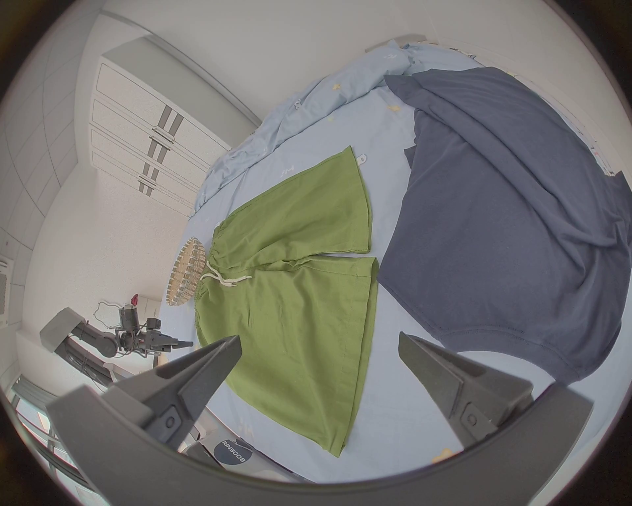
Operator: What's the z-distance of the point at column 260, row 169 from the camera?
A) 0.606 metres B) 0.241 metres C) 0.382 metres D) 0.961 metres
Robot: A) 0.606 metres
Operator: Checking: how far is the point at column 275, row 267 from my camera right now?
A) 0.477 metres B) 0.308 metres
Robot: B) 0.308 metres
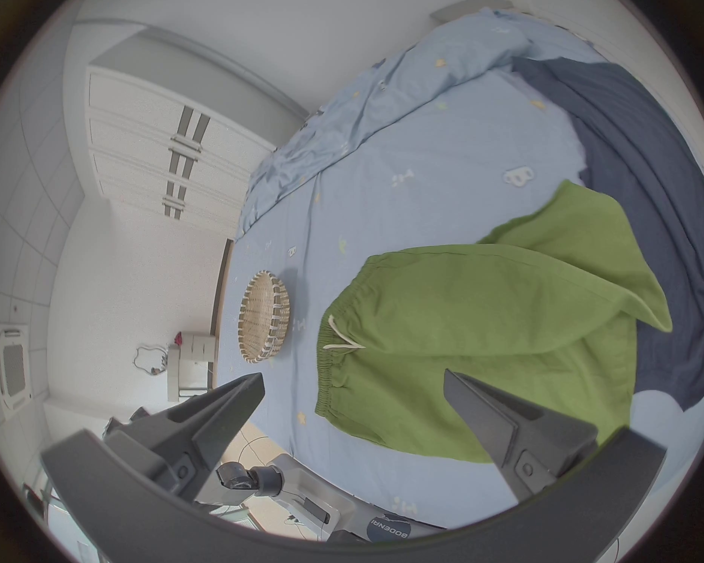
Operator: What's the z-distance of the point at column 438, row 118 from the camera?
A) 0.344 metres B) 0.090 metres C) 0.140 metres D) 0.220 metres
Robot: A) 0.344 metres
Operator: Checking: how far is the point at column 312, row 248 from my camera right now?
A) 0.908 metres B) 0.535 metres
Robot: B) 0.535 metres
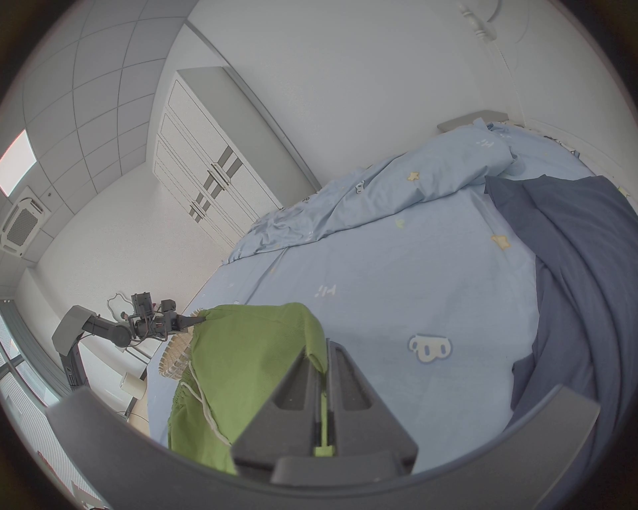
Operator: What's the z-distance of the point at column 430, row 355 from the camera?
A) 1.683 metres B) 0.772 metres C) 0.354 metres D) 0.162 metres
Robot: D) 0.162 metres
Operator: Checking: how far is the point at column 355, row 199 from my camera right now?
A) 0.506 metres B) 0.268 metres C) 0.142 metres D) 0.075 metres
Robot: A) 0.506 metres
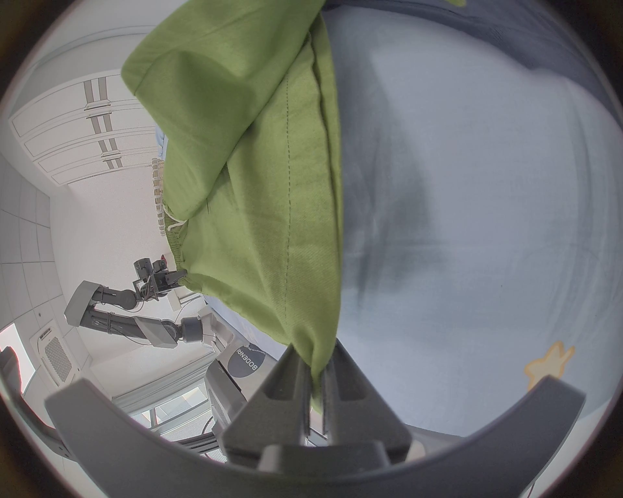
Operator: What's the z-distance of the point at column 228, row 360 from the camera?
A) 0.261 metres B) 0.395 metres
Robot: A) 0.261 metres
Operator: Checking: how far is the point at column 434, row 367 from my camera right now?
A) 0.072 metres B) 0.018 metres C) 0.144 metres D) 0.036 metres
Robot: A) 0.072 metres
